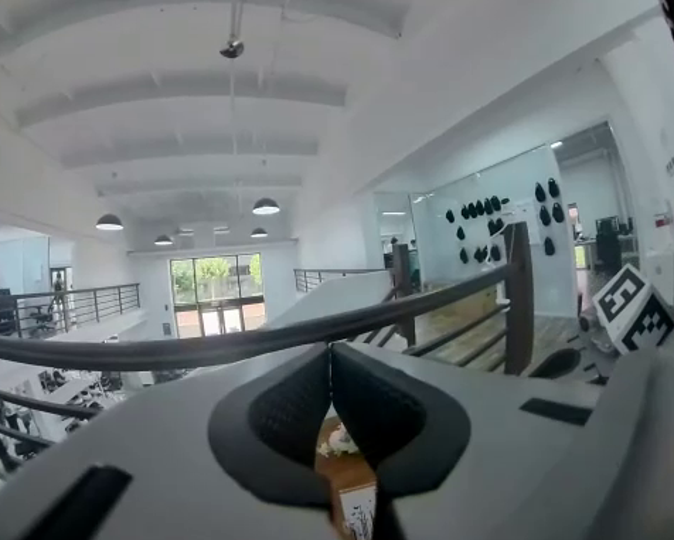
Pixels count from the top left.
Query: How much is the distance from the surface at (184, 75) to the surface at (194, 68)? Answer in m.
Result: 0.19m
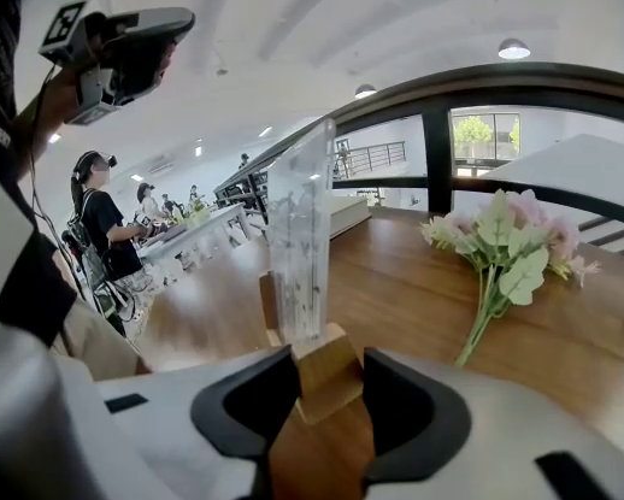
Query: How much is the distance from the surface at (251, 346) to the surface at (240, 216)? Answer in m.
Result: 1.41m
